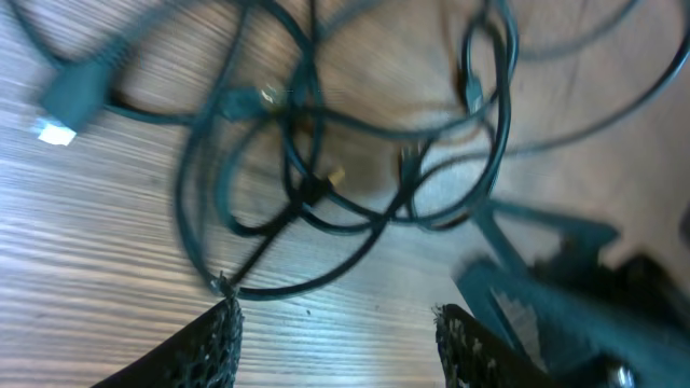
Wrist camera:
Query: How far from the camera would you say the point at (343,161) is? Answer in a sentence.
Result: The point at (343,161) sits about 22.9 centimeters away.
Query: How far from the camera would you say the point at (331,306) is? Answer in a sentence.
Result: The point at (331,306) sits about 28.6 centimeters away.
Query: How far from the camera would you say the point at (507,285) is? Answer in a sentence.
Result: The point at (507,285) sits about 14.3 centimeters away.
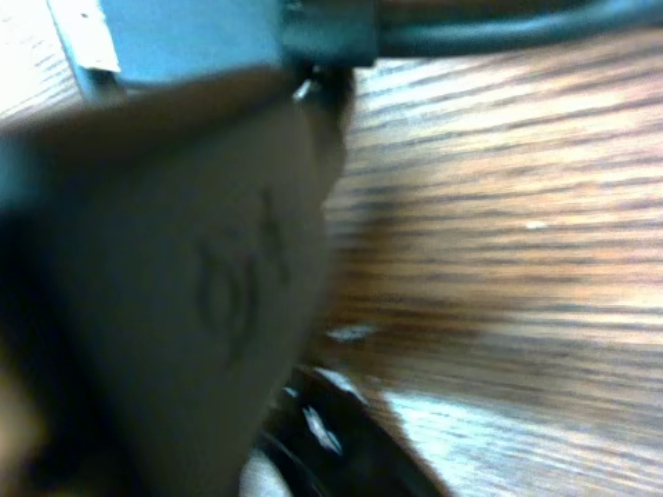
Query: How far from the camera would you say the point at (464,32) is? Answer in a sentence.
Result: The point at (464,32) sits about 6.3 centimeters away.
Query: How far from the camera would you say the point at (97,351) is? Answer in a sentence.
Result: The point at (97,351) sits about 3.4 centimeters away.
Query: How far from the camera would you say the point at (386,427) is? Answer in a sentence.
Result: The point at (386,427) sits about 10.6 centimeters away.
